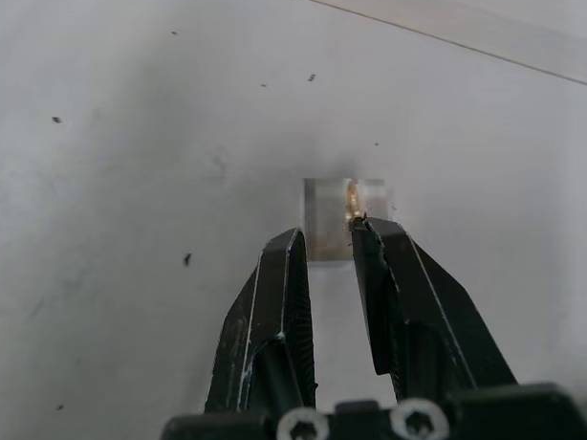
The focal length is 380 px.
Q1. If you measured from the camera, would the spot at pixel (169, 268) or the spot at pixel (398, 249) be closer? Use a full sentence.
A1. Comparing the spot at pixel (169, 268) and the spot at pixel (398, 249), the smaller distance from the camera belongs to the spot at pixel (398, 249).

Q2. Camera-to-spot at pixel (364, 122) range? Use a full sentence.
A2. The z-distance from the camera to the spot at pixel (364, 122) is 15.4 centimetres.

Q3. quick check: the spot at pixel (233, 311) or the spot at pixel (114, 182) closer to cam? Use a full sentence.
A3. Between the spot at pixel (233, 311) and the spot at pixel (114, 182), the one that comes first in depth is the spot at pixel (233, 311).

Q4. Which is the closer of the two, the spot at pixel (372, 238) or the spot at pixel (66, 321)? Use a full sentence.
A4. In this photo, of the spot at pixel (372, 238) and the spot at pixel (66, 321), the one closer to the camera is the spot at pixel (372, 238).

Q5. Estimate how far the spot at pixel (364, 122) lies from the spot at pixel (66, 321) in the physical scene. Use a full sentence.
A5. A straight line from the spot at pixel (66, 321) to the spot at pixel (364, 122) would be 12.9 centimetres long.

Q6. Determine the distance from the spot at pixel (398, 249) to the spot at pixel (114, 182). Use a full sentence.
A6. In the real scene, the spot at pixel (398, 249) and the spot at pixel (114, 182) are separated by 10.7 centimetres, point to point.

